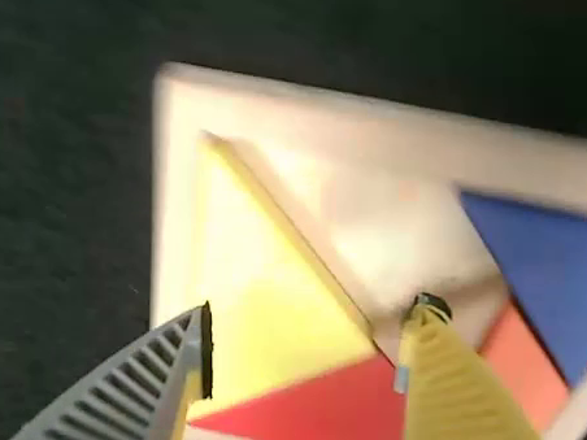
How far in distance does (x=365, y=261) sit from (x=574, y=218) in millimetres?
43

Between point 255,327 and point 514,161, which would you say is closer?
point 514,161

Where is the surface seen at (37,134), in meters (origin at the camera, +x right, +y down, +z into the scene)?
(-0.058, -0.020, 0.131)

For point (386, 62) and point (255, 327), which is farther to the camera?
point (255, 327)

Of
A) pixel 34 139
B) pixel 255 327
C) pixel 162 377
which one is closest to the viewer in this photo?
pixel 162 377

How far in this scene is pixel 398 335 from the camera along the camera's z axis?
6.01 inches

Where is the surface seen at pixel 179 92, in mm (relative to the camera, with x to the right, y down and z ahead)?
(-23, -25, 117)

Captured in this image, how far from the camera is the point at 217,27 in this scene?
0.373 feet

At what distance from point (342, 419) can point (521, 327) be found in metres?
0.057

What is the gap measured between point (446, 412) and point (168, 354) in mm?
49

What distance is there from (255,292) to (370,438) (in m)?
0.064

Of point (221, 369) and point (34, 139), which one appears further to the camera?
point (221, 369)

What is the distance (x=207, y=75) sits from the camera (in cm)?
11.8

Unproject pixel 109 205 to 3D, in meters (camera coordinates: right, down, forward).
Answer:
(-0.045, -0.004, 0.140)

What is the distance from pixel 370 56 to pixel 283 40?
17 millimetres

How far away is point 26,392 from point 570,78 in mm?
175

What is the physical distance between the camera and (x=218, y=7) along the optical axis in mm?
112

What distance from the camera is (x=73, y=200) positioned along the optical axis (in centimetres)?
14.0

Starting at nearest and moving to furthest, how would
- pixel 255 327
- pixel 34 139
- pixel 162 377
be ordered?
pixel 162 377
pixel 34 139
pixel 255 327

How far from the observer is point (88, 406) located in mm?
92

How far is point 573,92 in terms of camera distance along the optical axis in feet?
0.376

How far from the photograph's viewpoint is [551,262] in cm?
13.4

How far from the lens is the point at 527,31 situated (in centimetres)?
10.8
